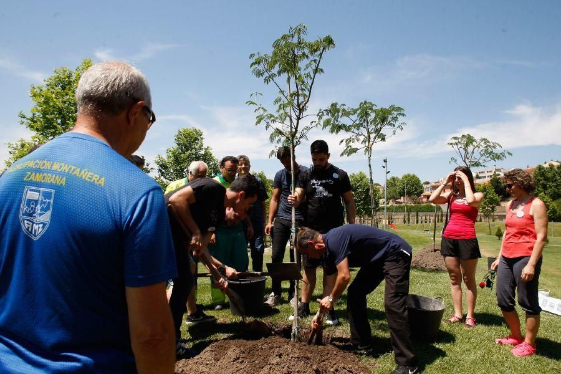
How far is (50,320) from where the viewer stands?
1.02m

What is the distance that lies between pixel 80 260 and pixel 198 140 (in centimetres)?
3202

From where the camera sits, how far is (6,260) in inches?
42.3

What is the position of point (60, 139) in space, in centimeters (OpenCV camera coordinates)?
(-70, -15, 114)

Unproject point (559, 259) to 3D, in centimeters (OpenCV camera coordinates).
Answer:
(1135, 296, 1456)

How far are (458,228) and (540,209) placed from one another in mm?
1060

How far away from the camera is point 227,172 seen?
18.9 feet

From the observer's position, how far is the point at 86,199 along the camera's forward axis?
1021 mm

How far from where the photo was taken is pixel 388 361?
367cm

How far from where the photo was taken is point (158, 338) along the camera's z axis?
3.47ft

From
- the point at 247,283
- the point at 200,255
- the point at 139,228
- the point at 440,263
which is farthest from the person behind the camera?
the point at 440,263

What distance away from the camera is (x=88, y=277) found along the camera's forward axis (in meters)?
1.02

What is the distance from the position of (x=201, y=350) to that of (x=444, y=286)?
533 centimetres

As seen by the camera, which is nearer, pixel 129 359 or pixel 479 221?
pixel 129 359

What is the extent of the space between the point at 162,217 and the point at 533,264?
4148 millimetres

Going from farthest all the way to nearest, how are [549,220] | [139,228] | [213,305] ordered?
[549,220] > [213,305] > [139,228]

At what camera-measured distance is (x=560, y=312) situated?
544cm

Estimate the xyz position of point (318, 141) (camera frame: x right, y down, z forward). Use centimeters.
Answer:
(50, -60, 471)

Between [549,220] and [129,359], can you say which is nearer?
[129,359]

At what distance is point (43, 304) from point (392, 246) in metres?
3.29

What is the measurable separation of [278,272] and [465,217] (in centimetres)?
266

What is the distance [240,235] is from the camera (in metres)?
5.39

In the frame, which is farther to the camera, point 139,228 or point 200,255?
point 200,255
